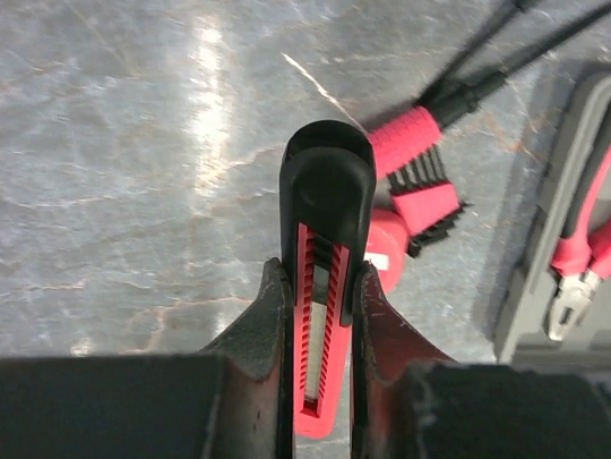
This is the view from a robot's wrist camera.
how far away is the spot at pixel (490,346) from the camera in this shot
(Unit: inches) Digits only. 12.4
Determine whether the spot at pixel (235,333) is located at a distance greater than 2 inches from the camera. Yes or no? yes
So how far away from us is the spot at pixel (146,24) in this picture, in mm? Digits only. 212
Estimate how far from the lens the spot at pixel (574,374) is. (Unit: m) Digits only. 0.032
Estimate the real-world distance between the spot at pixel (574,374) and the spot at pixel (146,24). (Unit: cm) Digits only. 23.1
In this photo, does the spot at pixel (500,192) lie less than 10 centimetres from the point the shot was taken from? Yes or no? no
